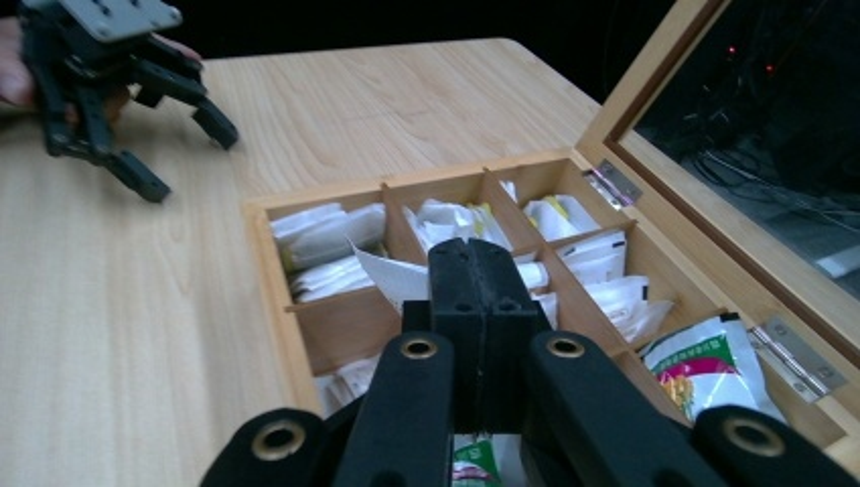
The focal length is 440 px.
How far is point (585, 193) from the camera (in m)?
0.303
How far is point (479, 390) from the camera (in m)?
0.078
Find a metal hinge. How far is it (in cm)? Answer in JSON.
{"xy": [796, 360], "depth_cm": 21.4}
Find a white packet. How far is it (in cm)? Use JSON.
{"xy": [700, 360], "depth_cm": 21.9}
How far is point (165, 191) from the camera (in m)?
0.315
